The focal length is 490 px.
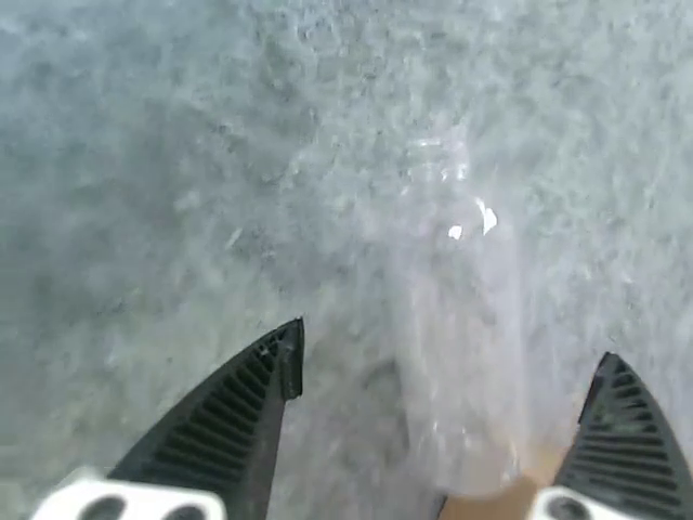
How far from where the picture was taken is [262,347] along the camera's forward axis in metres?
0.120

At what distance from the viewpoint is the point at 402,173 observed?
0.177 m

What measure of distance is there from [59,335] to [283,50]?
0.112 m

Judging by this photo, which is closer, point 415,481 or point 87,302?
point 87,302

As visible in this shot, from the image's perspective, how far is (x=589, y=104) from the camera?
200 mm

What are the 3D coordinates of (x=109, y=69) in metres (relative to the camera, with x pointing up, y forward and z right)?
(0.056, 0.143, -0.072)

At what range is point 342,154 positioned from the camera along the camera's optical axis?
16.9 cm

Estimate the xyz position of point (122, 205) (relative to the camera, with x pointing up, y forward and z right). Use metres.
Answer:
(0.017, 0.149, -0.071)

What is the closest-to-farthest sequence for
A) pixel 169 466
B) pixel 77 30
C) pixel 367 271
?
pixel 169 466 → pixel 77 30 → pixel 367 271

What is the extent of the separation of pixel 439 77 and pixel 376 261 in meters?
0.070

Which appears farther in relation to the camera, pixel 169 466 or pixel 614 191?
pixel 614 191

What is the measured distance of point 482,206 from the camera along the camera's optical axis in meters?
0.190

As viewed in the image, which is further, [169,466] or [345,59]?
[345,59]

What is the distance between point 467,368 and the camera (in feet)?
0.653

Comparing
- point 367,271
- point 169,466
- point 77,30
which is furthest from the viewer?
point 367,271

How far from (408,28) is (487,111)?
4.2 cm

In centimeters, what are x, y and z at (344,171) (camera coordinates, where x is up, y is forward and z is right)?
(3.1, 17.0, -0.4)

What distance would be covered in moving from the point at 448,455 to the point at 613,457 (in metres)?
0.131

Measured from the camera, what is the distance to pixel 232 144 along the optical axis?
157mm

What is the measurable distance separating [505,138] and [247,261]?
0.108 m

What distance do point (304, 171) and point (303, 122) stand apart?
0.016m

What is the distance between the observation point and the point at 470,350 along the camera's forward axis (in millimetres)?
198

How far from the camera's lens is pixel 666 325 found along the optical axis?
23.3 cm
